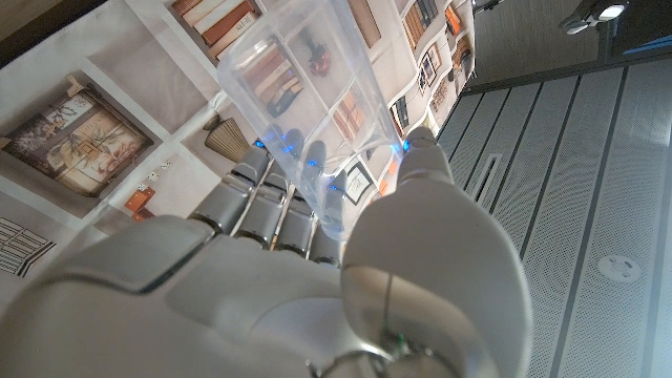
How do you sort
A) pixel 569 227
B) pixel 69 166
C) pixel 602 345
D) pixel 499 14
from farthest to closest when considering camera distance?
pixel 499 14
pixel 569 227
pixel 602 345
pixel 69 166

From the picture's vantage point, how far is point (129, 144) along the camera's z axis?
41.6cm

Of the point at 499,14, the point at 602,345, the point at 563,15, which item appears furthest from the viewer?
the point at 499,14

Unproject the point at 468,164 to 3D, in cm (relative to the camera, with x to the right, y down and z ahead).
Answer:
(101.5, -20.7, 172.1)

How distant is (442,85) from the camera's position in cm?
99.2

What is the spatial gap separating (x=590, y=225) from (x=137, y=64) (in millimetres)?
1737

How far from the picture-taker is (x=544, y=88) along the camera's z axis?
174.6 cm

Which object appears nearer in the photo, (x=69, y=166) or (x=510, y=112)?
(x=69, y=166)

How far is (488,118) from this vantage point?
1.888 metres

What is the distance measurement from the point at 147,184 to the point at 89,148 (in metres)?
0.092

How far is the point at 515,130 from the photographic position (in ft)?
5.458

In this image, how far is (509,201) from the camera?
1.382 metres

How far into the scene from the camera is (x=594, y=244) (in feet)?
3.439

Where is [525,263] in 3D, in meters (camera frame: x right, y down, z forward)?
(0.963, 0.314, 1.156)

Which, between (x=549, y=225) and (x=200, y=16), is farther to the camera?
(x=549, y=225)

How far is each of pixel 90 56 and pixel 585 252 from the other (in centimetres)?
172.2

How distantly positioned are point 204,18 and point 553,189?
171.3 cm

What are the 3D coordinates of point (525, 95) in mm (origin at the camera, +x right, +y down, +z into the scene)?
(1509, -716, 1811)

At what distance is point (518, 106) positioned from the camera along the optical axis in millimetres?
1785

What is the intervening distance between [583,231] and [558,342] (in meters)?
0.508

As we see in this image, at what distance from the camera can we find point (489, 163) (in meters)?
1.624

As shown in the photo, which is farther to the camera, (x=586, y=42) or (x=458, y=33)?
(x=586, y=42)

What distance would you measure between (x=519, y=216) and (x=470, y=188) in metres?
0.338
